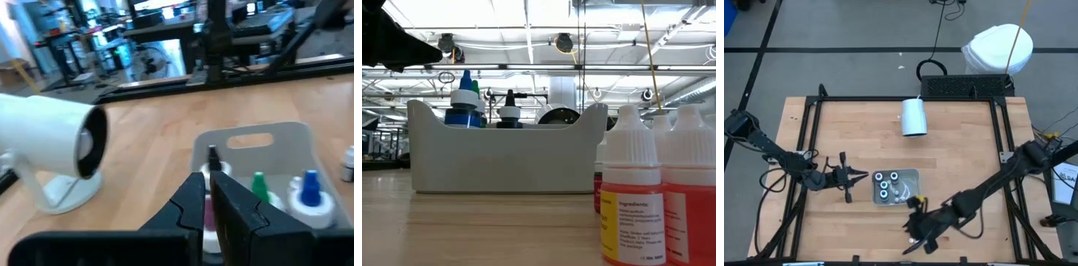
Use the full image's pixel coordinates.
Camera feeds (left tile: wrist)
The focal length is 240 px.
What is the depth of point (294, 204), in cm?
17.2
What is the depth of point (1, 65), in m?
4.63
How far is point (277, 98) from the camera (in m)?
0.55
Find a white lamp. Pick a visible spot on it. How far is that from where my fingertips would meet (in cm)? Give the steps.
Where the fingertips would meet: at (204, 177), depth ≈ 11.0 cm
White lamp: at (32, 144), depth ≈ 29.4 cm
Ahead = object depth - fingertip depth = 29.4 - 11.0 = 18.4 cm
Right of the fingertips ≈ -19.6 cm
Down from the fingertips ≈ -0.8 cm
Distance = sqrt(ahead^2 + right^2 + down^2) = sqrt(18.4^2 + (-19.6)^2 + (-0.8)^2) = 26.9 cm
